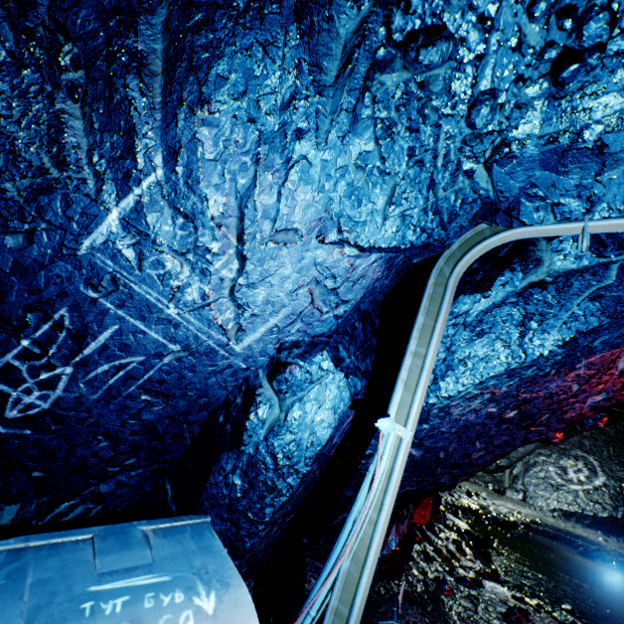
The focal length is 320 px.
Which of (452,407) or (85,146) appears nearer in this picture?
(85,146)

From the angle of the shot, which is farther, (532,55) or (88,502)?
(88,502)

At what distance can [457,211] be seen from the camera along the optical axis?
2376mm

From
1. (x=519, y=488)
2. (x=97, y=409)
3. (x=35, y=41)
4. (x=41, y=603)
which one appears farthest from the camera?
(x=519, y=488)

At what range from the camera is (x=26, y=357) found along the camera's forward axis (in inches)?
77.3

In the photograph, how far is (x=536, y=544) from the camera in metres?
9.07

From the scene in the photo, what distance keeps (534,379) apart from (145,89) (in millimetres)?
3220

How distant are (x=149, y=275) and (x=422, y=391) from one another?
208cm

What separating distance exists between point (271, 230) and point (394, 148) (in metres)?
0.94

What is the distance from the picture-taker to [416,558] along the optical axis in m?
5.02

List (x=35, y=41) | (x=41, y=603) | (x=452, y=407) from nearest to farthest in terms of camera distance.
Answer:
(x=35, y=41)
(x=41, y=603)
(x=452, y=407)

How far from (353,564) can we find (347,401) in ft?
3.69

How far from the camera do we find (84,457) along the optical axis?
249 cm

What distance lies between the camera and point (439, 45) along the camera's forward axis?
62.2 inches

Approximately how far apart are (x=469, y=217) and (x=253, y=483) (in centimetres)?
271

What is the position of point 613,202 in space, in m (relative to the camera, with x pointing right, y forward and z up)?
(1.95, 2.06, 0.71)

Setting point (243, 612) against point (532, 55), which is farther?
point (243, 612)

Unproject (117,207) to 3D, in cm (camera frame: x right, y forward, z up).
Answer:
(-107, 175, 58)

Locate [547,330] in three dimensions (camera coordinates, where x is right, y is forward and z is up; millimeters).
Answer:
(1751, 2365, -135)

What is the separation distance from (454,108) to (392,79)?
415 millimetres

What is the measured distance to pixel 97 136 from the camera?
1.58 meters

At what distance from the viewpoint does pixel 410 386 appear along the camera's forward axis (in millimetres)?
2465

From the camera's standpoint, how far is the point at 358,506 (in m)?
2.33
